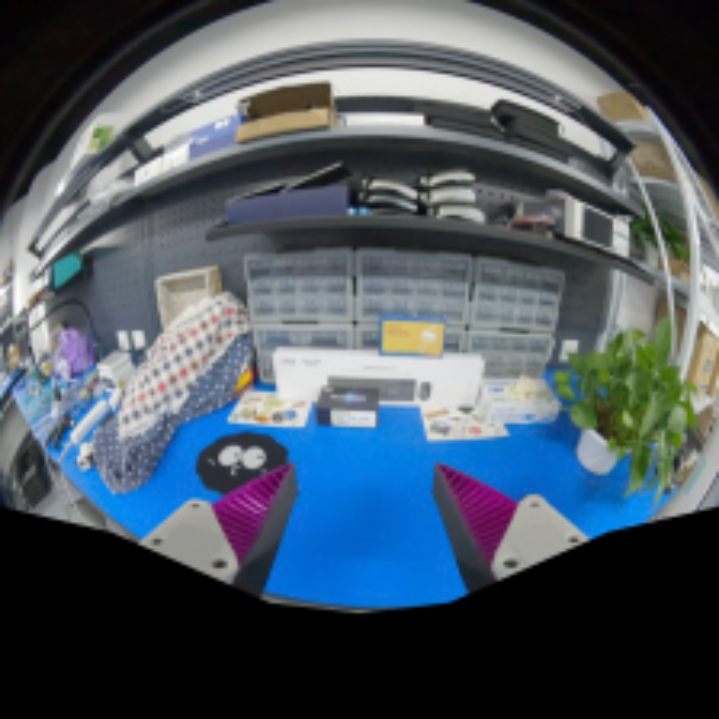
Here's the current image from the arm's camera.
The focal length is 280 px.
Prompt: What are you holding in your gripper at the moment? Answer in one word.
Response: Nothing

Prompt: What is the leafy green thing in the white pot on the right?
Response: A potted plant

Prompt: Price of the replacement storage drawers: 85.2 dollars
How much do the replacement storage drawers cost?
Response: 85.2 dollars

Prompt: Depth of point 373,158 from the viewer?
Response: 0.652 meters

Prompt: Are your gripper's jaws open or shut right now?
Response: Open

Prompt: How much larger is the depth of point 146,300 than that of point 492,438?
Response: 0.316 meters

Prompt: I want to know how far the blue worktop near 354,483 is from the camera.
Response: 0.501 meters

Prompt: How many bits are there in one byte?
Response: Eight bits

